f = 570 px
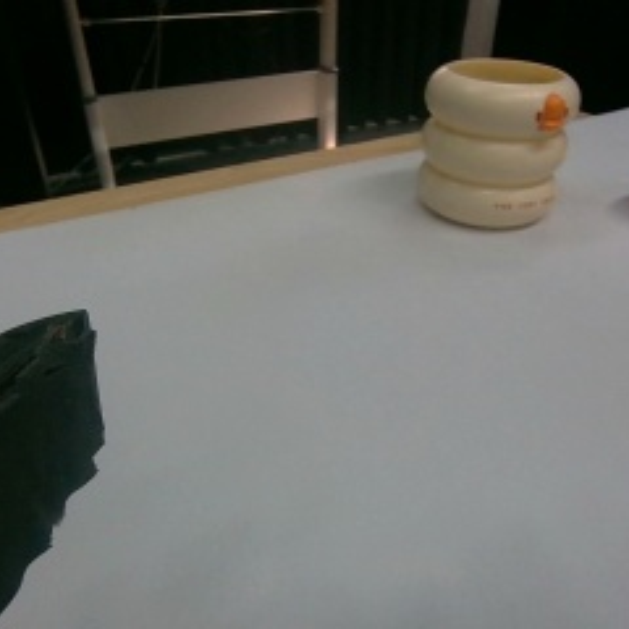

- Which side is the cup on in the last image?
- Right
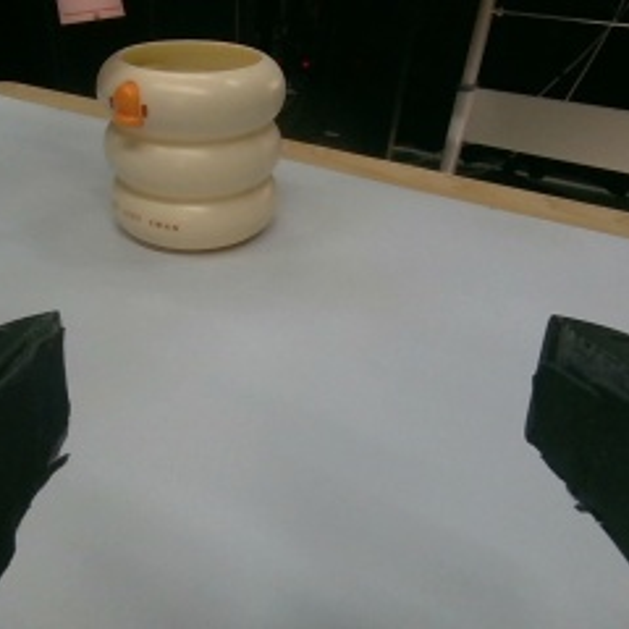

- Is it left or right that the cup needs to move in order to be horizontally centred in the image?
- Right
